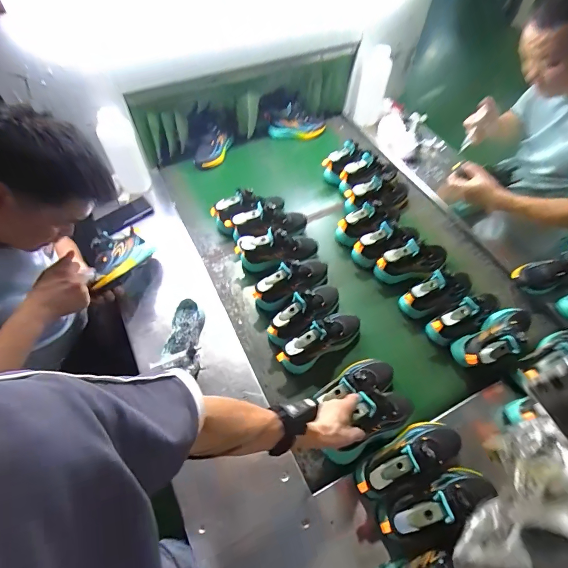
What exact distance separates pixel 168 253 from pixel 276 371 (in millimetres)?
549

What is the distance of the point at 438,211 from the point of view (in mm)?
1213

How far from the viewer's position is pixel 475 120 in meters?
1.023

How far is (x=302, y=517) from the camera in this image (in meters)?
0.652

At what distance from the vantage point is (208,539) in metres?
0.630

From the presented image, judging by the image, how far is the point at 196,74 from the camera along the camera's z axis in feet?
3.041

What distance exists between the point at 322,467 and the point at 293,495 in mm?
77

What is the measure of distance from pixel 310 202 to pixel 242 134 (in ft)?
1.215

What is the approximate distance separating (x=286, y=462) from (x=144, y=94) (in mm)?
1013

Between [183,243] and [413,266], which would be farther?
[183,243]

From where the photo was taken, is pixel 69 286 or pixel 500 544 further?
pixel 69 286

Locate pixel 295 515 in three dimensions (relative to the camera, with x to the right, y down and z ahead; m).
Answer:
(0.023, 0.446, 0.654)

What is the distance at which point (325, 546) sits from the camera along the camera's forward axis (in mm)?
629

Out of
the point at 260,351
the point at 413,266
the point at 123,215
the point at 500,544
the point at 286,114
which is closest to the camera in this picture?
the point at 500,544

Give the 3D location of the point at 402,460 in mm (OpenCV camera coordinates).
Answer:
(215, 319, 614)

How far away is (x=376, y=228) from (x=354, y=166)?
0.235 metres

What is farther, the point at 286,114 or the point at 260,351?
the point at 286,114

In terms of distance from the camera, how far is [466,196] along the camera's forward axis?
1011mm

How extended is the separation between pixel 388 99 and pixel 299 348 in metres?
1.038

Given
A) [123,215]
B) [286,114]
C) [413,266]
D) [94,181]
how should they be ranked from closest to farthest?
[94,181] → [413,266] → [123,215] → [286,114]

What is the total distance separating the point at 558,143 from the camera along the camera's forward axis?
37.77 inches

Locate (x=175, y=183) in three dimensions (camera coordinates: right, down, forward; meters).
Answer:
(-0.388, -0.359, 1.214)

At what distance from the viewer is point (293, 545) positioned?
630 mm
